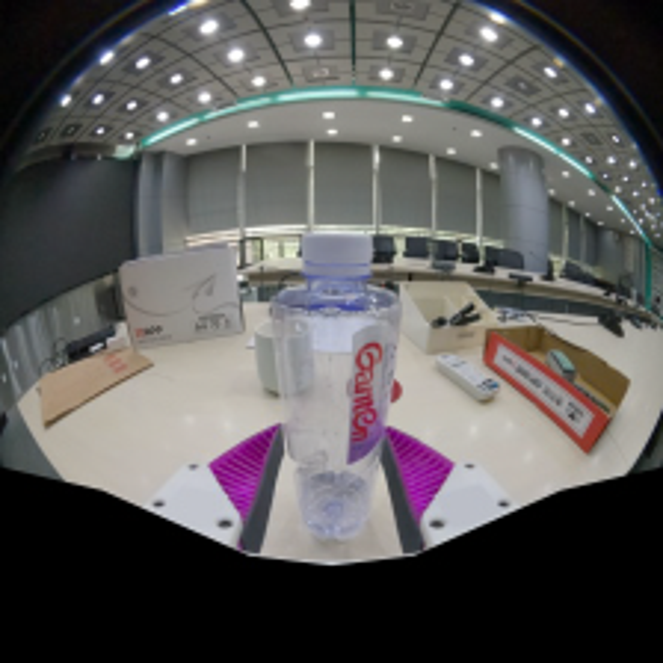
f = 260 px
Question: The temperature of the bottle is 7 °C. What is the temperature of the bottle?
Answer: The temperature of the bottle is 7 °C.

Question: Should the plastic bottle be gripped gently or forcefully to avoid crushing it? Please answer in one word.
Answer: Gently

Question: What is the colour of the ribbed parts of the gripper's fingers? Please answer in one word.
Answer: Purple

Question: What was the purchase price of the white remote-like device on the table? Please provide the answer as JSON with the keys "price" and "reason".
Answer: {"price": null, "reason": "The purchase price cannot be determined from the photo."}

Question: distance the spot at pixel <149, 430> and the red box at pixel <549, 377>
Measure in m.
Answer: 0.62 m

